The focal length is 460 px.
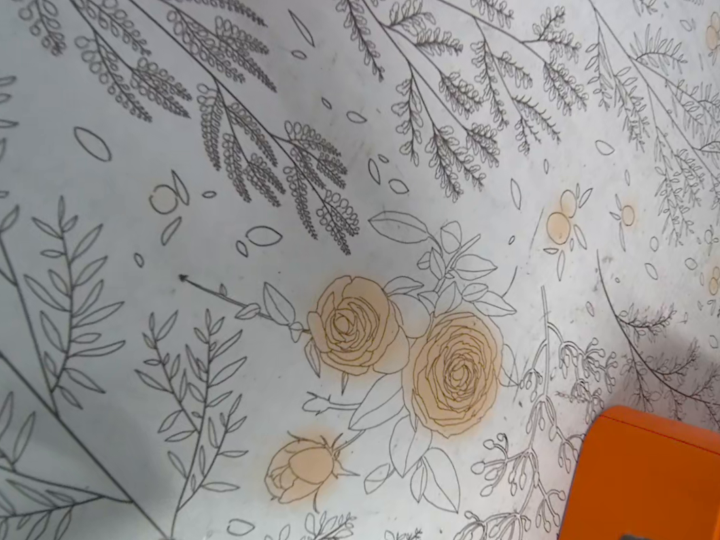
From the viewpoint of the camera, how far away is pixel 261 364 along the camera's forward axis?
0.120 metres

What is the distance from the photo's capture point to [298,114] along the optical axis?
0.124 m

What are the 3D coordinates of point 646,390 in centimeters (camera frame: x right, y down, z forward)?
(13.1, 5.2, 19.7)

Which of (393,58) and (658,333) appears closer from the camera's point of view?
(393,58)

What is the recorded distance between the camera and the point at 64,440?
0.102 m

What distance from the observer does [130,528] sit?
0.352 ft

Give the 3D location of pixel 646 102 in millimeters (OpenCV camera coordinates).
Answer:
(121, -65, 188)

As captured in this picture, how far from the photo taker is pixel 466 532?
0.152 meters

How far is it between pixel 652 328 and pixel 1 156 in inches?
9.07

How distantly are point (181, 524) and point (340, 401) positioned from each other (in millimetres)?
48

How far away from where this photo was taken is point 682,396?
21.0 cm

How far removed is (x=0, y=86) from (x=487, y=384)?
147 mm

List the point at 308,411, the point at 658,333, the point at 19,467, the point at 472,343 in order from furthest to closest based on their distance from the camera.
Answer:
1. the point at 658,333
2. the point at 472,343
3. the point at 308,411
4. the point at 19,467

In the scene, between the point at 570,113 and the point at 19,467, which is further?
the point at 570,113

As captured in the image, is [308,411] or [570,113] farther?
[570,113]

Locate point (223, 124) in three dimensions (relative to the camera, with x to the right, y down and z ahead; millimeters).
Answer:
(-32, -32, 115)

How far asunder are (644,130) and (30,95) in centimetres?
20.7

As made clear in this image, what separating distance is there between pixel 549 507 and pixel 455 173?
0.415 feet

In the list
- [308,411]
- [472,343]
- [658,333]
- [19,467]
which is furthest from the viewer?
[658,333]

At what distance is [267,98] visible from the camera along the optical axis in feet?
0.394

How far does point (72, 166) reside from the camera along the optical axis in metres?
0.102

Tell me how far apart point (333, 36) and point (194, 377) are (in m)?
0.091

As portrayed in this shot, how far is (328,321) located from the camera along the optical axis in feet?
0.420
